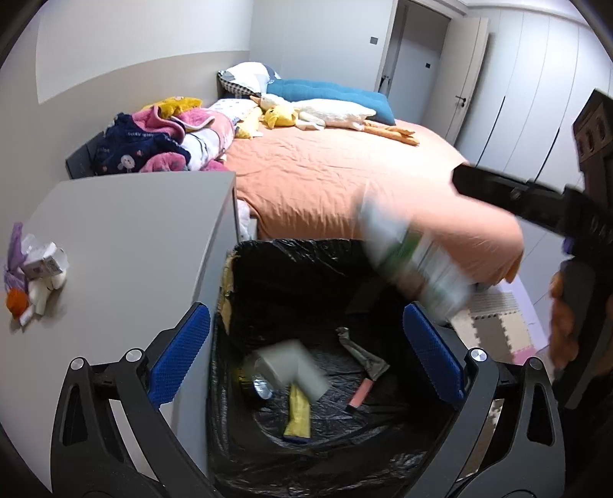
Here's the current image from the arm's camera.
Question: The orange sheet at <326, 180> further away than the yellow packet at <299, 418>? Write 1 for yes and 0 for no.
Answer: 1

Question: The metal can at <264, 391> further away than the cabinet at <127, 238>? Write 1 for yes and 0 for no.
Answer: 1

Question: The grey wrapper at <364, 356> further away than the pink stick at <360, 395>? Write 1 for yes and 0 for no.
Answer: 1

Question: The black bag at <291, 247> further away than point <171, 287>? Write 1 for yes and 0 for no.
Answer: 1

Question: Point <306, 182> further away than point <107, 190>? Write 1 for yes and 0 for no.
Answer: 1

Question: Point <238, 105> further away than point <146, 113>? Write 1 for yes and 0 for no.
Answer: 1

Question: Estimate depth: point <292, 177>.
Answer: 90.6 cm

